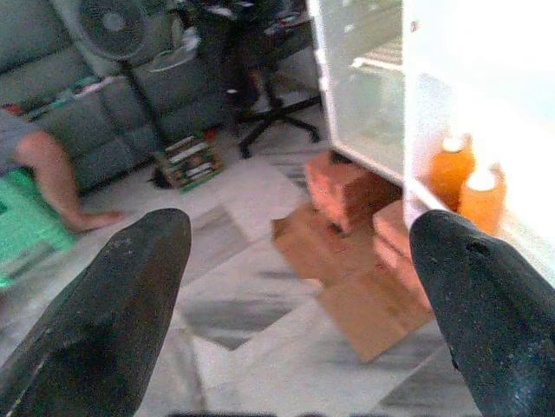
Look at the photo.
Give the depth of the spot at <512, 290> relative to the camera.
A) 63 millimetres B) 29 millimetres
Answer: A)
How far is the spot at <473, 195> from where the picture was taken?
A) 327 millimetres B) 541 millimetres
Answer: B)
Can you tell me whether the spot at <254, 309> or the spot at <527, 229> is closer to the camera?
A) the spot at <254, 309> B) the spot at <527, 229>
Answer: B)
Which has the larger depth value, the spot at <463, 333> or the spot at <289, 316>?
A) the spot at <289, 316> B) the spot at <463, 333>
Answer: A)
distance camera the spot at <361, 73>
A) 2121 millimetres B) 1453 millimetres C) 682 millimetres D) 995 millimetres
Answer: D)
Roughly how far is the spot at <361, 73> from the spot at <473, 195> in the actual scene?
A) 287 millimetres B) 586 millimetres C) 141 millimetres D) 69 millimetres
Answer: B)
